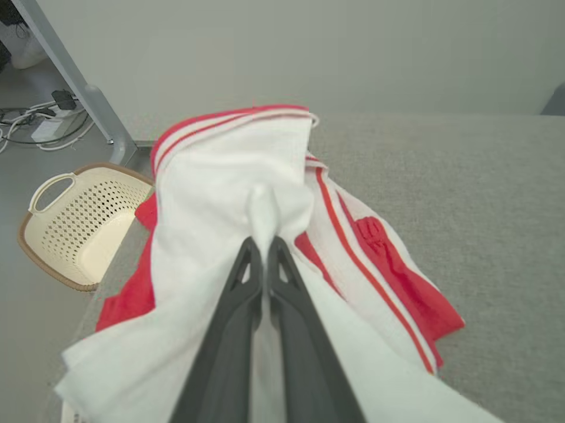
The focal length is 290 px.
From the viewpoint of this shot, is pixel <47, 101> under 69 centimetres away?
Nope
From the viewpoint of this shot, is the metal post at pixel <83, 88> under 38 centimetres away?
Nope
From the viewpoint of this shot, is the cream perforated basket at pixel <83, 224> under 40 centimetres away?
Nope
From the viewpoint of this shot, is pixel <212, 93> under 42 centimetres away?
Nope
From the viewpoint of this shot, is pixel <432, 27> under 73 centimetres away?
Yep
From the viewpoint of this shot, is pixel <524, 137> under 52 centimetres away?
Yep
